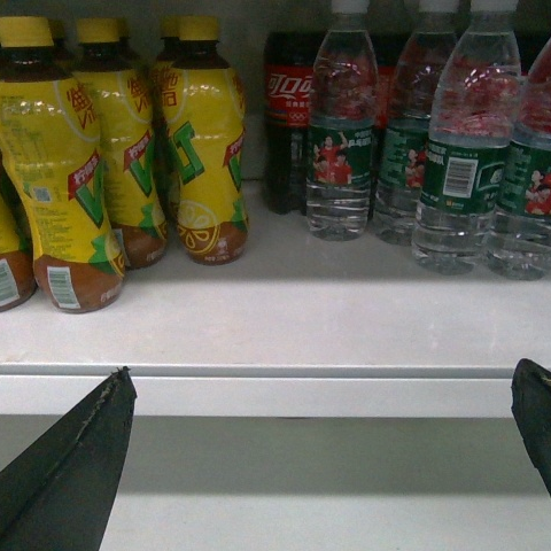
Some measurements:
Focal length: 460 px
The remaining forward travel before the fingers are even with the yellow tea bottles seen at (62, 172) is 0.226 meters.
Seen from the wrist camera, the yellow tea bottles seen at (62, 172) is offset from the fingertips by 0.150 meters left.
